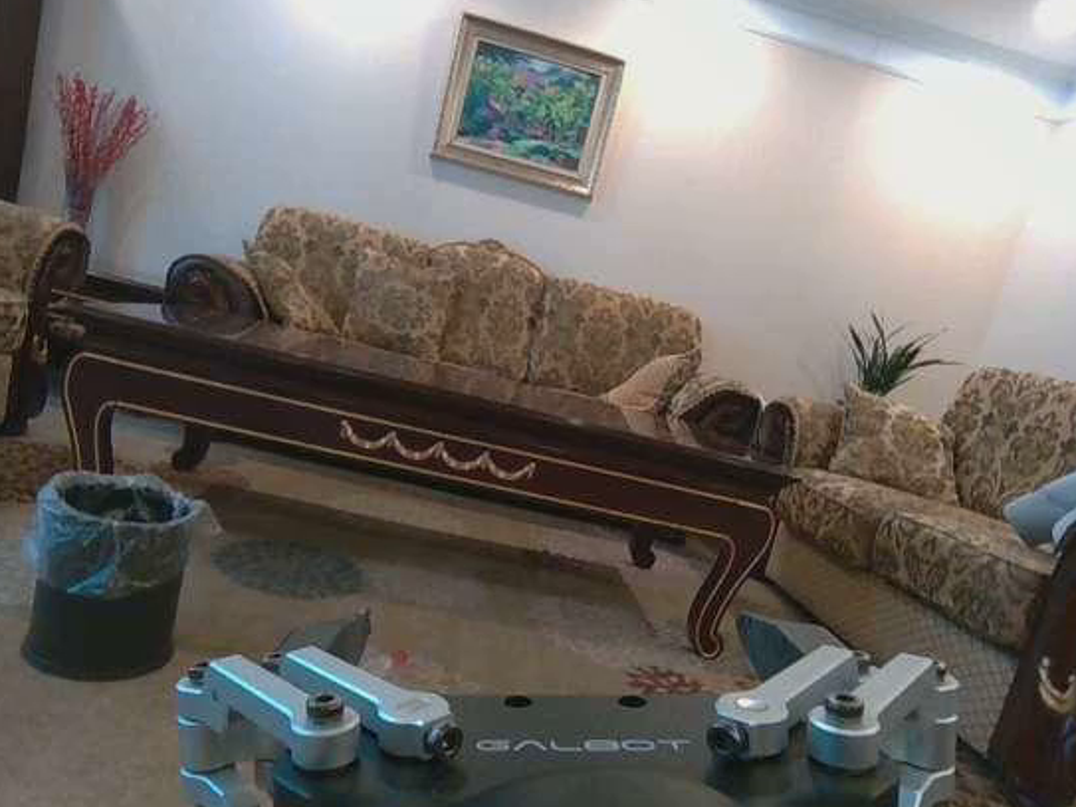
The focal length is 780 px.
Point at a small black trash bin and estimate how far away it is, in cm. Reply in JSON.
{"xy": [111, 538], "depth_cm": 116.9}
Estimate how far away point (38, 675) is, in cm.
119.6
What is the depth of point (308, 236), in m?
3.424
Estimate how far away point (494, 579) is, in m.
2.155
